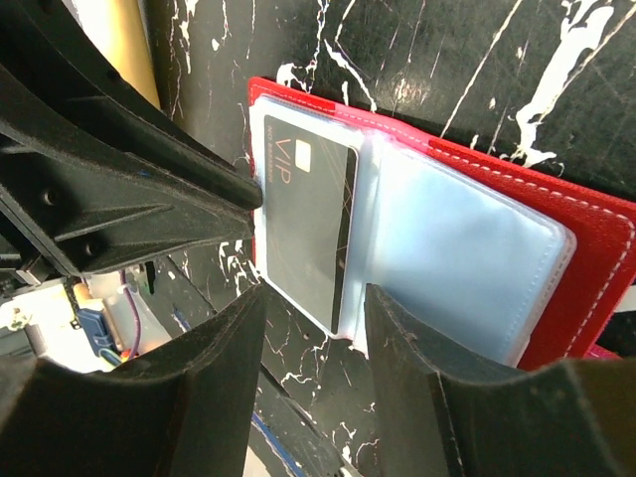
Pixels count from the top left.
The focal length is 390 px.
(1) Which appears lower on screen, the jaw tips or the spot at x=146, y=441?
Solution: The spot at x=146, y=441.
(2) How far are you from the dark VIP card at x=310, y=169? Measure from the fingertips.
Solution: 4.8 centimeters.
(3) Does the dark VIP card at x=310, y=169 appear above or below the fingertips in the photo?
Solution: Above.
